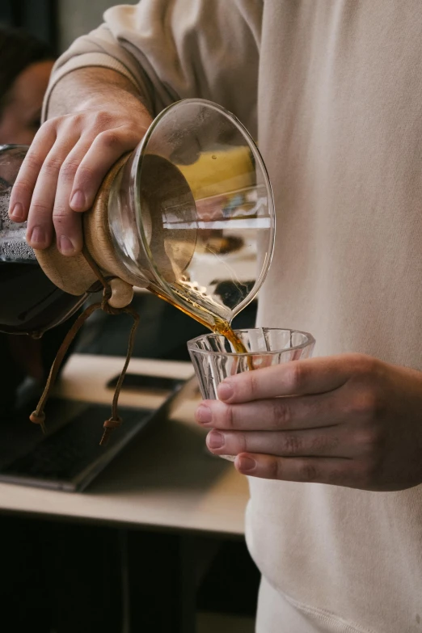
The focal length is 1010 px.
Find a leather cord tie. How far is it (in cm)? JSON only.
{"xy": [71, 336], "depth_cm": 59.0}
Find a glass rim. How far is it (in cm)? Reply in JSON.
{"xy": [258, 159], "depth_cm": 62.1}
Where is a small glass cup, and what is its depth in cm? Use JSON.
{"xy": [255, 358], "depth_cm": 57.6}
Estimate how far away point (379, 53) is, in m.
0.671
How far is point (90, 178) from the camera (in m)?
0.566
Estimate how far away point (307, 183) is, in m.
0.732
